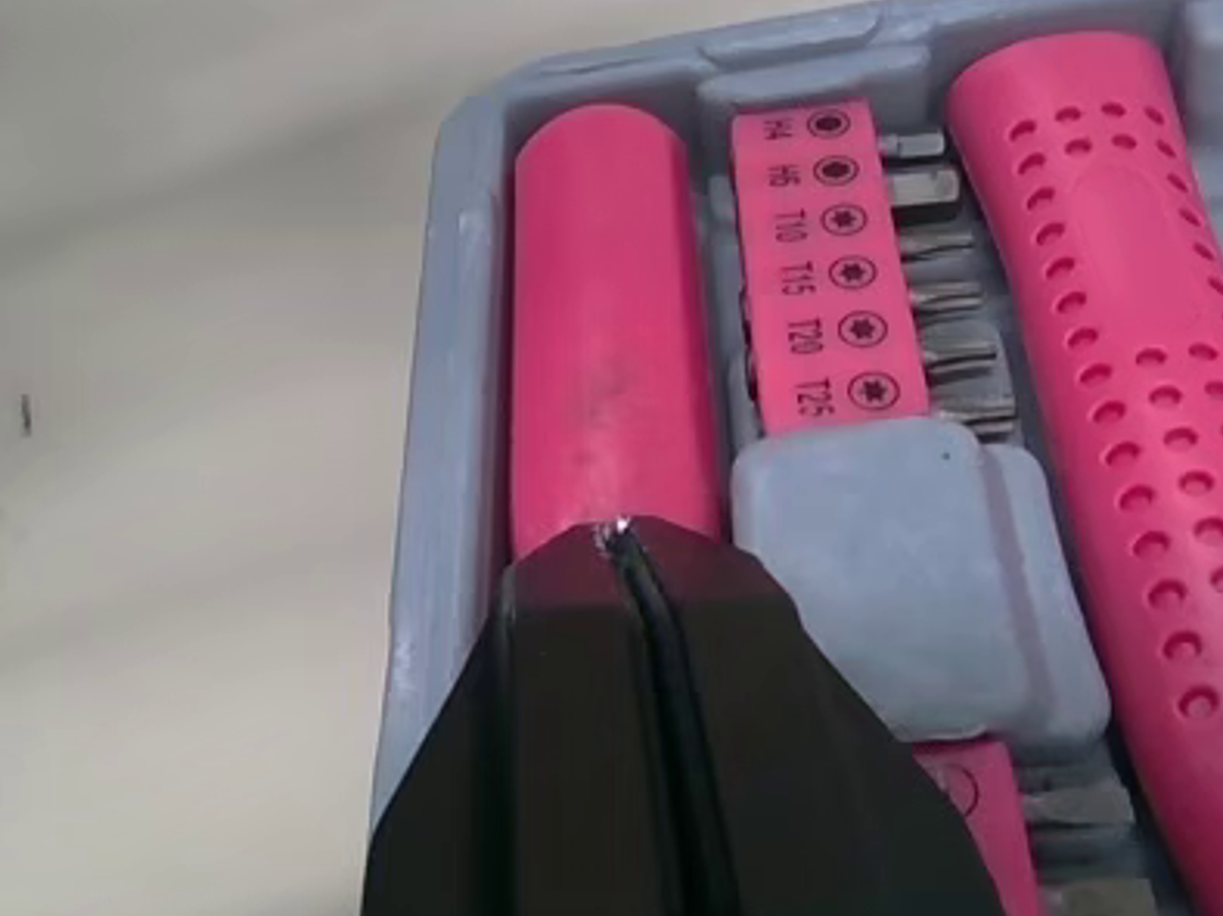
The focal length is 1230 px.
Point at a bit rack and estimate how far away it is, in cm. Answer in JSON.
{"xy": [830, 271], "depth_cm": 13.0}
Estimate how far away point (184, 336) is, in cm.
16.8
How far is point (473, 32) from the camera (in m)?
0.194
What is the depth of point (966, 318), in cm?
12.9
